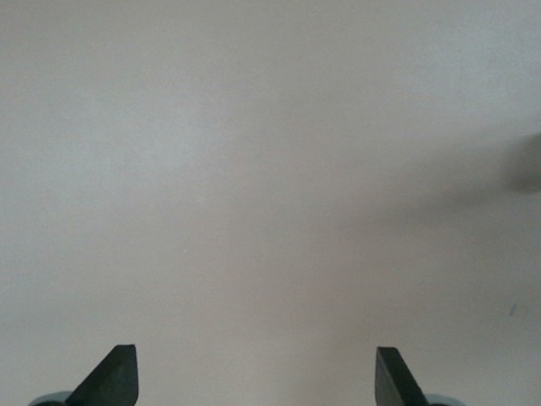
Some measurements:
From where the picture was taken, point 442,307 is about 595 millimetres away.
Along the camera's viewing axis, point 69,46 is 564 millimetres out.
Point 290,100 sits 559 millimetres from the camera.
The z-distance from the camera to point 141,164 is 585 millimetres.
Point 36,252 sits 615 millimetres from the camera.
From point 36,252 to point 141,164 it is 216 millimetres.
